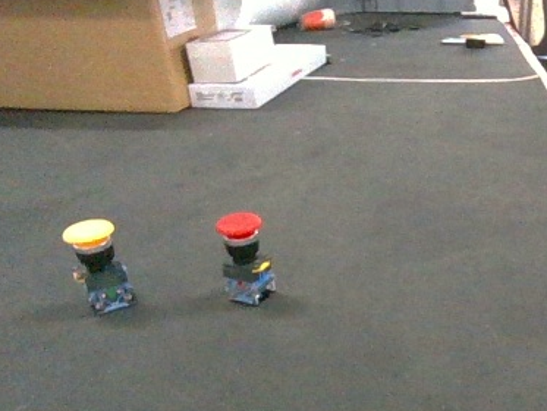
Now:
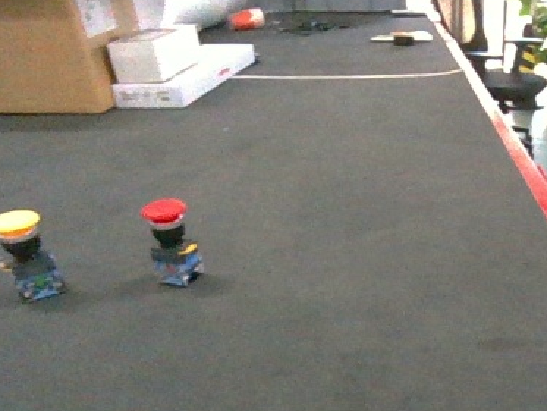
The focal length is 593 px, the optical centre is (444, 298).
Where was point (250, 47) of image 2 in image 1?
[322, 48]
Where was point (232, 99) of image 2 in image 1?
[304, 101]
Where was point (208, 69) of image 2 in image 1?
[282, 70]
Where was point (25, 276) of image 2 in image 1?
[97, 288]
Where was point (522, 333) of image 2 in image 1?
out of view
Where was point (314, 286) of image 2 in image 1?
[391, 313]
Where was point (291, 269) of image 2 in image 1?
[366, 291]
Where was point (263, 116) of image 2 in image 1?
[335, 120]
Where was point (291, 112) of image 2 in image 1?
[363, 116]
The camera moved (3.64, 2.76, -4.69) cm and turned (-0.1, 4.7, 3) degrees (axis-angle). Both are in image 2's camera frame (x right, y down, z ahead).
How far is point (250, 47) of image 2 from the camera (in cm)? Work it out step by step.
Same point in image 1: (322, 48)
Lens distortion: small
Without the rotation = (322, 48) rotated by (0.1, -4.7, -3) degrees = (257, 50)
Shift in x = 257 - 250 = 7 px, too small to triangulate
Depth: about 161.9 cm
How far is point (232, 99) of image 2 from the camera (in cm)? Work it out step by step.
Same point in image 1: (304, 101)
Lens distortion: small
Without the rotation = (304, 101) rotated by (0.1, -4.7, -3) degrees = (241, 104)
Shift in x = 241 - 232 = 9 px, too small to triangulate
Depth: about 127.2 cm
